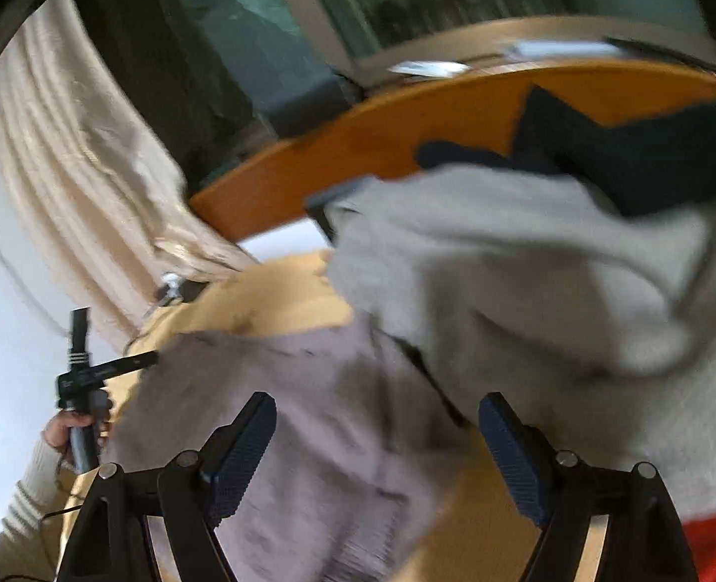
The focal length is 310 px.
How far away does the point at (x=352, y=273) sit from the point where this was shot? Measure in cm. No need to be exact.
29 centimetres

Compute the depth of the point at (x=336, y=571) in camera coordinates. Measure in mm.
110 millimetres

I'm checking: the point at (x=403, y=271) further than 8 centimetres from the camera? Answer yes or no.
yes

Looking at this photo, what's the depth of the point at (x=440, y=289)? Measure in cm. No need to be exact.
18 centimetres

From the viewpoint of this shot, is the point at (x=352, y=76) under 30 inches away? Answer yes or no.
yes

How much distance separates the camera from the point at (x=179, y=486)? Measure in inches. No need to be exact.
2 inches

